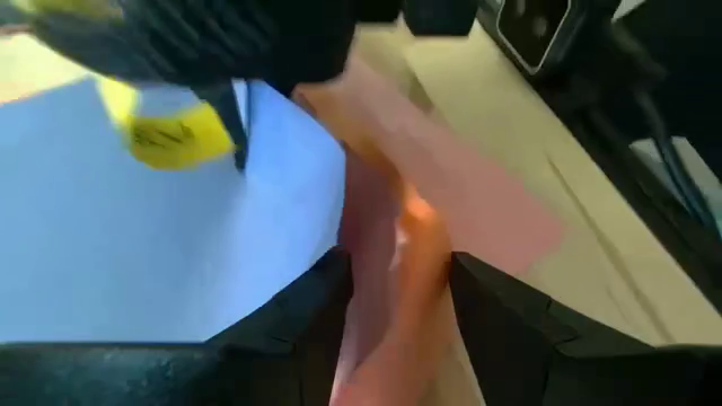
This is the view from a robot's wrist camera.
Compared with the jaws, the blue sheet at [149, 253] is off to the left.
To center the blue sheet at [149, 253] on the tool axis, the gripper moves 11.4 cm to the left and 2.6 cm down.
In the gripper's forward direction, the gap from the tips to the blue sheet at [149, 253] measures 5.9 cm.
